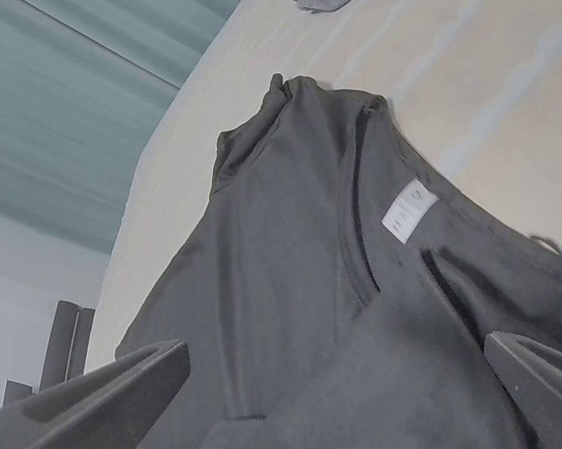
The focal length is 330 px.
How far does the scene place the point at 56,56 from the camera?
131.4 centimetres

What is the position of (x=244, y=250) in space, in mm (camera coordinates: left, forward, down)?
(34, 303, 24)

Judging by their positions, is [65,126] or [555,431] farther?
[65,126]

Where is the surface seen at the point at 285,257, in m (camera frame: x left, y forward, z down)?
(-0.003, 0.246, 0.025)

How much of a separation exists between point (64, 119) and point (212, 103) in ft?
4.69

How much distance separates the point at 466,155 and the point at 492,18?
0.10 meters

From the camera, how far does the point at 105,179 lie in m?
1.96

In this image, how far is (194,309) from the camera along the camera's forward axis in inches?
13.72

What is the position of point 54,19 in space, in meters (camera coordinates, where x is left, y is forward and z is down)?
(1.086, 1.177, -0.891)

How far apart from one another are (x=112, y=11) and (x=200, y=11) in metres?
0.41

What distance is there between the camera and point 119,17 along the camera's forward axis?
4.051ft

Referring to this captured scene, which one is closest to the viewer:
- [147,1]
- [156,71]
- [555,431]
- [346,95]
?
[555,431]

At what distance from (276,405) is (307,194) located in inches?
5.88

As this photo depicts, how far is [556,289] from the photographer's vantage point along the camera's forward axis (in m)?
0.10

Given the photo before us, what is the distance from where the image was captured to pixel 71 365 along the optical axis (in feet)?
6.12

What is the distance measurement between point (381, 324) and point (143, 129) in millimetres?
1843

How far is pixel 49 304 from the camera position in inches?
82.79

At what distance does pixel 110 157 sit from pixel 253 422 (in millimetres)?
1978

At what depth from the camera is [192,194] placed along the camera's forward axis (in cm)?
52.6

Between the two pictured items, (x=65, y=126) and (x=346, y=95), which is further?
(x=65, y=126)

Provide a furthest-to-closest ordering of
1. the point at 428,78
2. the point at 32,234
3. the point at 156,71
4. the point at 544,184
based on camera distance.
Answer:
the point at 32,234
the point at 156,71
the point at 428,78
the point at 544,184

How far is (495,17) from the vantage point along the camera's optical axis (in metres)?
0.15

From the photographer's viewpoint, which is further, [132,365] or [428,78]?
[428,78]
